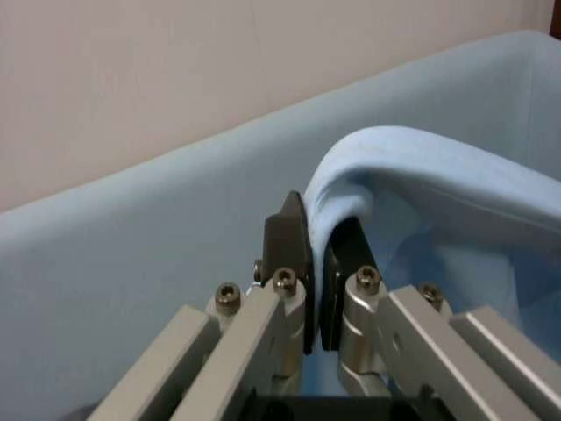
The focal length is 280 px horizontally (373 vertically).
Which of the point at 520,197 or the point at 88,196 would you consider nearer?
the point at 520,197

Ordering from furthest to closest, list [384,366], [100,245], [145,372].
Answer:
[100,245] > [384,366] > [145,372]

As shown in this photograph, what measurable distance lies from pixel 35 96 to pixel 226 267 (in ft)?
1.603

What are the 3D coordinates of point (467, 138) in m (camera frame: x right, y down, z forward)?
(0.452, -0.133, 0.675)

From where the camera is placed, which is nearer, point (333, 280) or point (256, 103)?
point (333, 280)

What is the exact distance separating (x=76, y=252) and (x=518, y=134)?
3.440 ft

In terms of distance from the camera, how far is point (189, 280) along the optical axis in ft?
2.152

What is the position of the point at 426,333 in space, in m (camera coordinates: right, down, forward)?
(0.034, 0.021, 0.066)

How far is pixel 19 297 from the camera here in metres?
0.609

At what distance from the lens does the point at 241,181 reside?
617 millimetres

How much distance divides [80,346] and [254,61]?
2.095ft

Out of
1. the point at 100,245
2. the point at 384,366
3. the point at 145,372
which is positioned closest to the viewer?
the point at 145,372

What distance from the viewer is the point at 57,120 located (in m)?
0.620

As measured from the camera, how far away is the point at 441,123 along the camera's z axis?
0.653m

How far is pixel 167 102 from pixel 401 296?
673mm

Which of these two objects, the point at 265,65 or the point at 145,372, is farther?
the point at 265,65

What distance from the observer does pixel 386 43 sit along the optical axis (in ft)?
2.300

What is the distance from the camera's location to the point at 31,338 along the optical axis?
0.636 m

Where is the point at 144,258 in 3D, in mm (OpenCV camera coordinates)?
(-297, 76, 626)

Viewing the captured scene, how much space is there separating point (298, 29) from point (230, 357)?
68.1 cm

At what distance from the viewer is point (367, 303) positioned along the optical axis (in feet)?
0.283

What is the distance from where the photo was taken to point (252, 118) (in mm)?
697

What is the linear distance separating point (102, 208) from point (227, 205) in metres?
0.262
